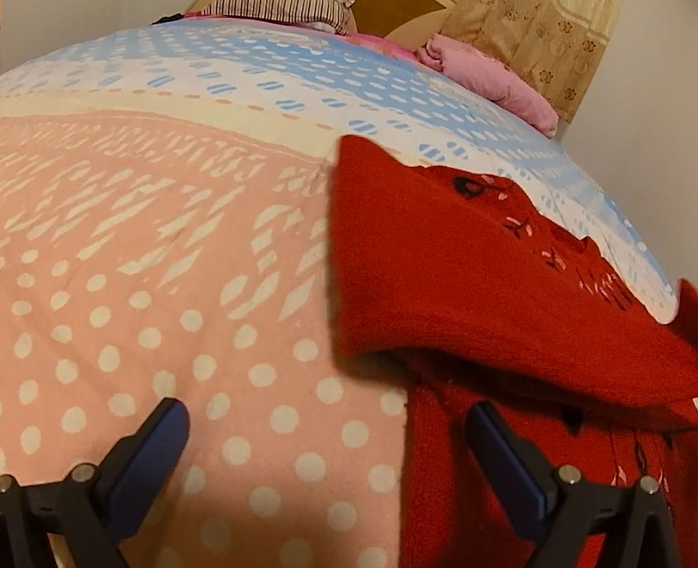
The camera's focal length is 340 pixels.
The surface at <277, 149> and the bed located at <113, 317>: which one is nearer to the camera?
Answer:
the bed located at <113, 317>
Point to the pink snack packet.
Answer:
not in frame
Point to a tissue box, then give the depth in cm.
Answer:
tissue box not found
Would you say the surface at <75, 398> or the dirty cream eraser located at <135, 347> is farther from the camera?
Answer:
dirty cream eraser not visible
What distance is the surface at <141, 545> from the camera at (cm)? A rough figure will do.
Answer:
6 centimetres
